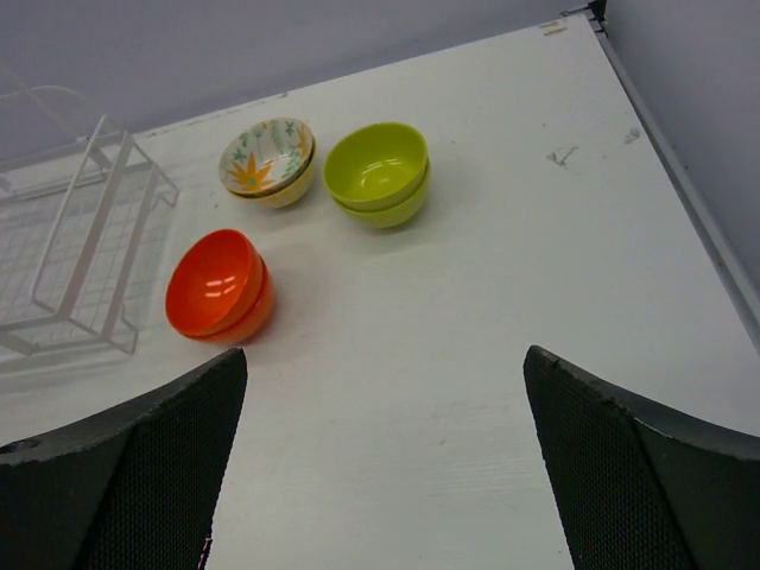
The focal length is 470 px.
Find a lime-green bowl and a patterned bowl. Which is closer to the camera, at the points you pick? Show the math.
Lime-green bowl: pixel (373, 171), depth ≈ 53.4 cm
Patterned bowl: pixel (265, 159), depth ≈ 59.8 cm
Comparison: 53.4 < 59.8
Closer to the camera: lime-green bowl
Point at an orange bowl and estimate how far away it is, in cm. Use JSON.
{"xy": [215, 284], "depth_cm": 50.8}
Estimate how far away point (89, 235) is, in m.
0.492
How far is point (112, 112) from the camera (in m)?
0.745
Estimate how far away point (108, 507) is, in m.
0.076
